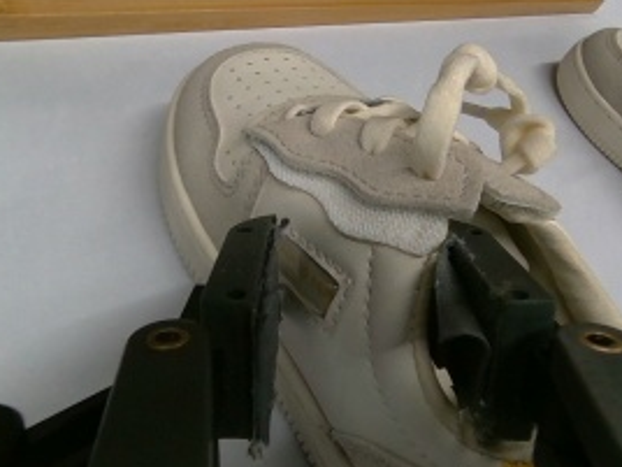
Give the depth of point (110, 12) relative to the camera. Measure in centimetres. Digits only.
18.9

